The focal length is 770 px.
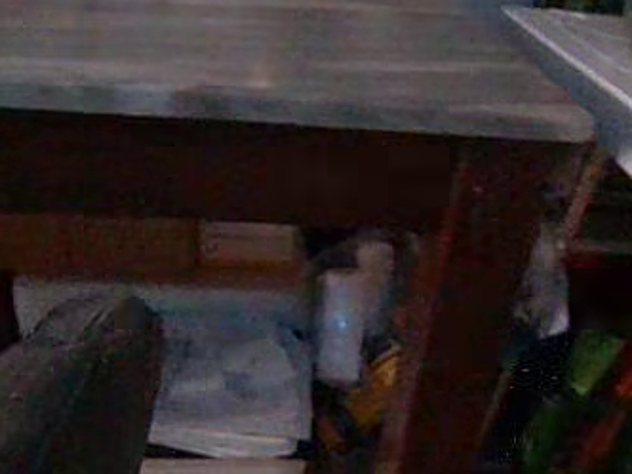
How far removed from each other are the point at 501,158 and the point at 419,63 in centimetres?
8.3

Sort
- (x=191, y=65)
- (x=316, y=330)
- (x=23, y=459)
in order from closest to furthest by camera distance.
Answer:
(x=23, y=459) < (x=191, y=65) < (x=316, y=330)

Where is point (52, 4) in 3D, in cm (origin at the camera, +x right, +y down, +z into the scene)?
(-18.3, -16.0, 54.8)

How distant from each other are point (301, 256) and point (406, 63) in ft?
2.076

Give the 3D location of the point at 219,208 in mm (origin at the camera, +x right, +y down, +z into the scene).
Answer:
(-60, -17, 485)

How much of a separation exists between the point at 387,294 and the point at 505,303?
507 mm

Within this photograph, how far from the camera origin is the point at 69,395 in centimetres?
7.3

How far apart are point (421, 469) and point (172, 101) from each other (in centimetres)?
37.3

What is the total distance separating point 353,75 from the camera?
1.519 feet

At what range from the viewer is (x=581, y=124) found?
1.484ft

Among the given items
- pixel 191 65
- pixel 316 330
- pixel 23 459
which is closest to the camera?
pixel 23 459

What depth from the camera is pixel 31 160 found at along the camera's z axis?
45.3 cm

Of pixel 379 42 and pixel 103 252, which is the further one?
pixel 103 252

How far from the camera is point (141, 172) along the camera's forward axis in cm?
46.2

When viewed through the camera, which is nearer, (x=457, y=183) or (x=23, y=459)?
(x=23, y=459)

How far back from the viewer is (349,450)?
1.092 metres

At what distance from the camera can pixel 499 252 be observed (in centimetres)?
51.5

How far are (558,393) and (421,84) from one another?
0.681 meters

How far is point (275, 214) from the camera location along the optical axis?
0.492 m

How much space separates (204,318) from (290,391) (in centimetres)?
16.2

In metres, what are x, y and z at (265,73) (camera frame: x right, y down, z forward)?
(-0.029, -0.093, 0.449)

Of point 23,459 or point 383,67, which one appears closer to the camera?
point 23,459

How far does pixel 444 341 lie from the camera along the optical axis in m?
0.555
